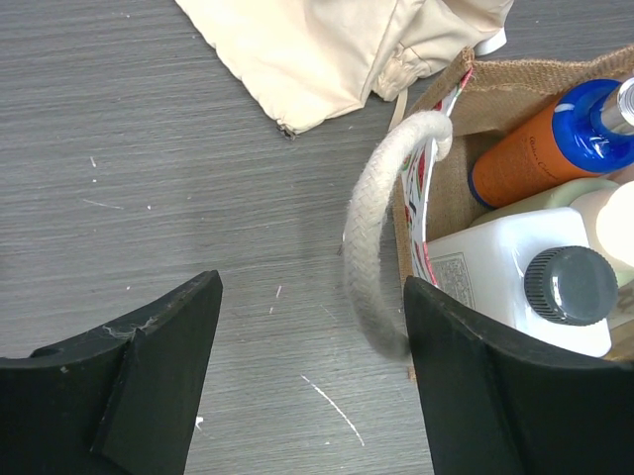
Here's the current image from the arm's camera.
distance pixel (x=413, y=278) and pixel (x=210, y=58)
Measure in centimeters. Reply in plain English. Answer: Measured point to point, pixel (x=413, y=278) and pixel (x=210, y=58) are 31.8 cm apart.
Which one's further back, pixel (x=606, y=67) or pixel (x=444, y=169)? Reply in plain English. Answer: Comparing how far pixel (x=606, y=67) and pixel (x=444, y=169) are from the camera, the farther is pixel (x=444, y=169).
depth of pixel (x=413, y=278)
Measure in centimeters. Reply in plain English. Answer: Along the camera's viewing axis, pixel (x=413, y=278) is 13.9 cm out.
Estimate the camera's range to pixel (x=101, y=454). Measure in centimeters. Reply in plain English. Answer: In this image, the depth of pixel (x=101, y=454) is roughly 7.2 cm.
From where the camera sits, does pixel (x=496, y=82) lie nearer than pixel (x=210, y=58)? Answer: Yes.
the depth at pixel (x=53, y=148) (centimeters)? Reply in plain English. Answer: The distance from the camera to pixel (x=53, y=148) is 34.8 cm.
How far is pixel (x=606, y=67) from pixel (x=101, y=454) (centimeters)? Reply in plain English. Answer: Pixel (x=606, y=67) and pixel (x=101, y=454) are 29.5 cm apart.
